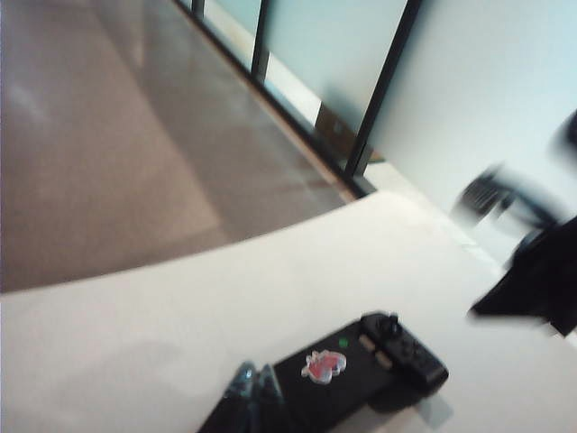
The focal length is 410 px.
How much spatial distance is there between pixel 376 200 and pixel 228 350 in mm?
402

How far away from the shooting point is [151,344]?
17.15 inches

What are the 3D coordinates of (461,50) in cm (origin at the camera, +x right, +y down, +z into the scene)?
(53.3, -54.2, 133.0)

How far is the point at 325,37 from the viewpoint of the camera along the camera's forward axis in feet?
6.672

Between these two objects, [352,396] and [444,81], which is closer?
[352,396]

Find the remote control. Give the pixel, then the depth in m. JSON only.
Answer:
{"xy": [361, 370], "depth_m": 0.435}

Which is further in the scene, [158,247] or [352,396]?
[158,247]

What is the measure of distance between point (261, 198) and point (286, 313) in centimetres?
137.1

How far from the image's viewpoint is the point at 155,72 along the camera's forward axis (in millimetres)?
2539

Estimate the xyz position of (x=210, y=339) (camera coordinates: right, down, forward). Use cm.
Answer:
(-9.5, 13.5, 45.6)

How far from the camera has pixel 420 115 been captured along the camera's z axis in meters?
1.532

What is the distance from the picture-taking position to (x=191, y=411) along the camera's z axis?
0.394m

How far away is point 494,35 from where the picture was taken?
122.1 centimetres

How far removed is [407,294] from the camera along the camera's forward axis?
57.9 cm

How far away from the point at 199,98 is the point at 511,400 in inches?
90.00

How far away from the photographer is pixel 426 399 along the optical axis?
0.461 metres

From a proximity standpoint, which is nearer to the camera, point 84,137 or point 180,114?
point 84,137

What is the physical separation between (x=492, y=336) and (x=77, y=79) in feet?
8.007
